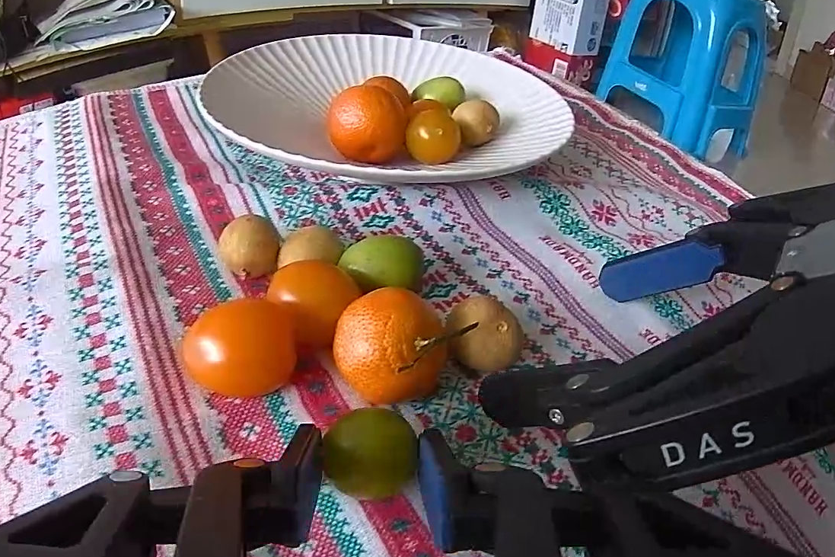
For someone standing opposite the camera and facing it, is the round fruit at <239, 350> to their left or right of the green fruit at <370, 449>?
Right
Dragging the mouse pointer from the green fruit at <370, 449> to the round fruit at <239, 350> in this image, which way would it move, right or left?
Left
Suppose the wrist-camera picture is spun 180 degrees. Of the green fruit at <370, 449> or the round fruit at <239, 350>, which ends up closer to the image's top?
The green fruit
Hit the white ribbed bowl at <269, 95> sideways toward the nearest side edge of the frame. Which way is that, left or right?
Left
